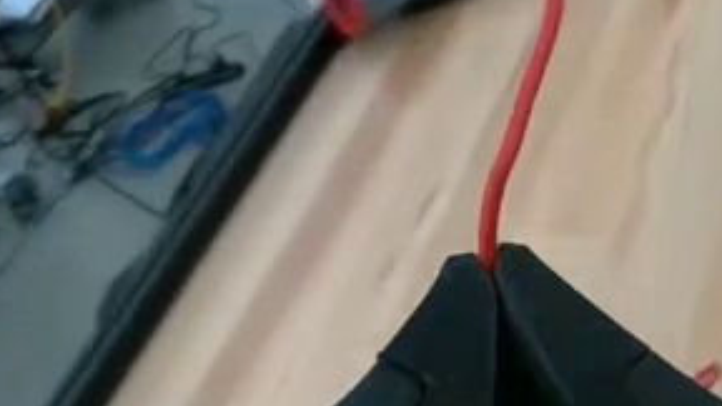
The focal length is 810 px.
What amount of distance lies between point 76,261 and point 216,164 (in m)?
1.67

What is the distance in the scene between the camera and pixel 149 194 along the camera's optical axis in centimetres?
206.8

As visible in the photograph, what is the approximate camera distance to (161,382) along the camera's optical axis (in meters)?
0.42

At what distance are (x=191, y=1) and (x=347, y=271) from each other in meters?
2.44

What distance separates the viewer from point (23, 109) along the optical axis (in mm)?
2742

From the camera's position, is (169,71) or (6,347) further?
(169,71)

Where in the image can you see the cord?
(552,13)

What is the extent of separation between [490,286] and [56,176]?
95.72 inches

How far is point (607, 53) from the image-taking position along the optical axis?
1.331 ft

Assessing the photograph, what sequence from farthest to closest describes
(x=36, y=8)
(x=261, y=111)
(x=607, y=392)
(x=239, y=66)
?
(x=36, y=8) > (x=239, y=66) > (x=261, y=111) > (x=607, y=392)

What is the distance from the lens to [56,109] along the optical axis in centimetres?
261.6

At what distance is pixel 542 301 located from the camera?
86mm

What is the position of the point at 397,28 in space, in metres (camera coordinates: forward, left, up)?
(0.518, -0.024, 0.112)

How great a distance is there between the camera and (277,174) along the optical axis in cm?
48.4

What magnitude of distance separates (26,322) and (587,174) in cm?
184.9

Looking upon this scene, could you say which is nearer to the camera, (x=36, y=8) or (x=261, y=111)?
(x=261, y=111)

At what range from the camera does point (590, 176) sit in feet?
1.19

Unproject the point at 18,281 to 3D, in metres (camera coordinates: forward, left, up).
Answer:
(2.098, 0.846, -0.193)
